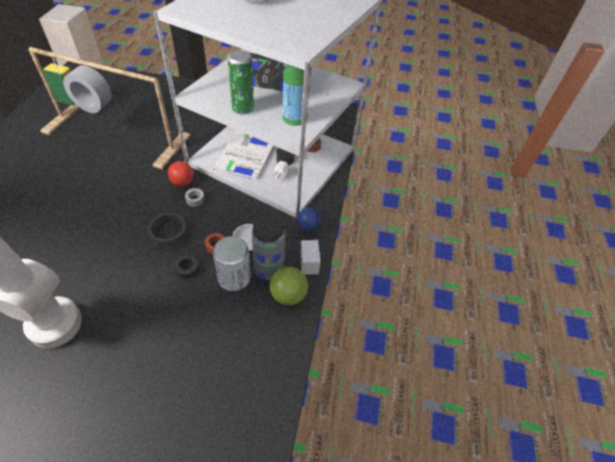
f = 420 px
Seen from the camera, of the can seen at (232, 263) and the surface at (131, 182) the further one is the surface at (131, 182).
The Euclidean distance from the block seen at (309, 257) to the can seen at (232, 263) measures 18.4 cm.
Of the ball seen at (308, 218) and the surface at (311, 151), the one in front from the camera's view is the ball seen at (308, 218).
